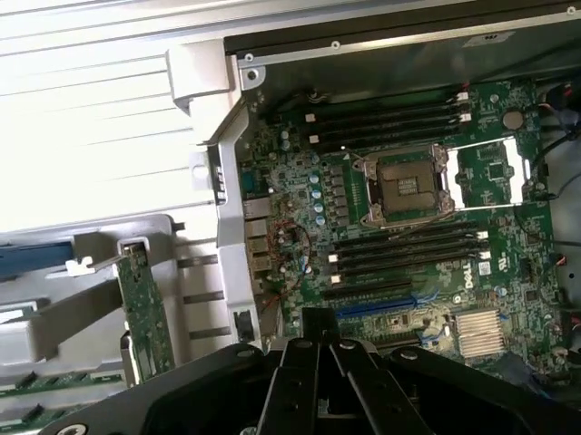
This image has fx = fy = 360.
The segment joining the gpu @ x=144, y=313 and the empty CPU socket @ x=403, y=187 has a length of 27.3 centimetres.
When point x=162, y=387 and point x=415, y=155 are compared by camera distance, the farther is point x=415, y=155.
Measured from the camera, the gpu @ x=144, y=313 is 32.3 centimetres away.
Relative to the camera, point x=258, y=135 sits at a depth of 35.4 centimetres.
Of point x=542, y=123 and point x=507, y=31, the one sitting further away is point x=542, y=123.
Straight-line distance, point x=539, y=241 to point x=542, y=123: 11.9 centimetres.
